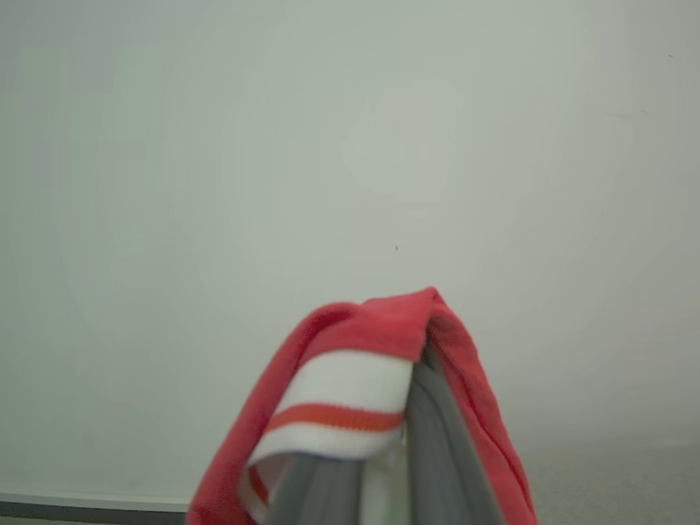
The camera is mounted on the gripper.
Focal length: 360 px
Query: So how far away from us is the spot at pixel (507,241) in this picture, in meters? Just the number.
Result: 0.61
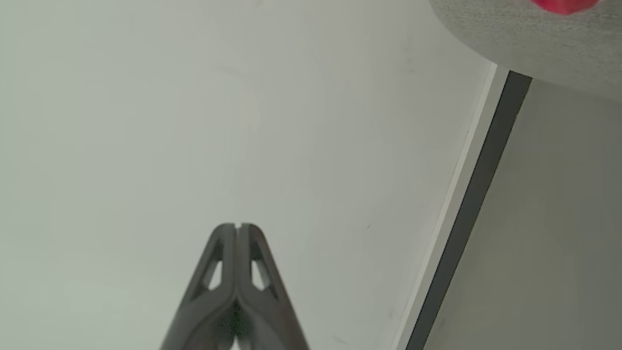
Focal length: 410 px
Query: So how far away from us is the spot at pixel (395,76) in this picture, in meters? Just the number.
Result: 0.65
